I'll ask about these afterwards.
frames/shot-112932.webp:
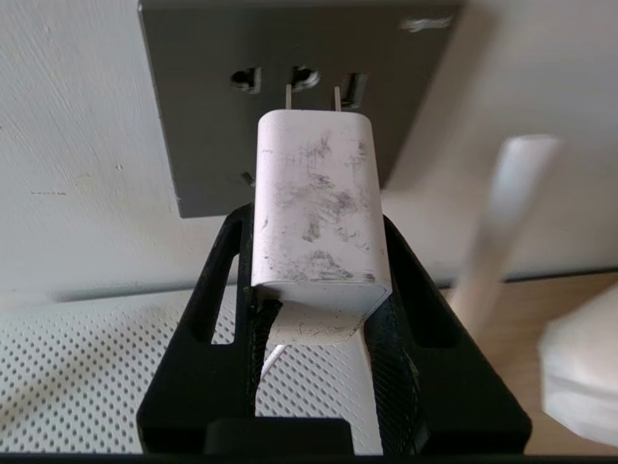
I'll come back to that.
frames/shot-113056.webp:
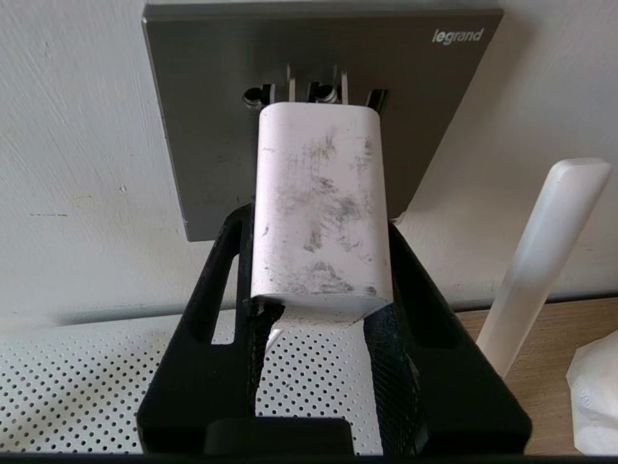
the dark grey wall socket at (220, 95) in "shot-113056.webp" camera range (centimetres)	11.3
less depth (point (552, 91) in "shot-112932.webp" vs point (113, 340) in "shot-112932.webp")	point (552, 91) in "shot-112932.webp"
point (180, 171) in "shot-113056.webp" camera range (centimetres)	13.3
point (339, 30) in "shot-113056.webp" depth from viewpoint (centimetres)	10.5
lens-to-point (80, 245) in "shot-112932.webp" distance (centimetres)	19.5
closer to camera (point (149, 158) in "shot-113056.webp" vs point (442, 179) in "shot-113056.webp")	point (149, 158) in "shot-113056.webp"
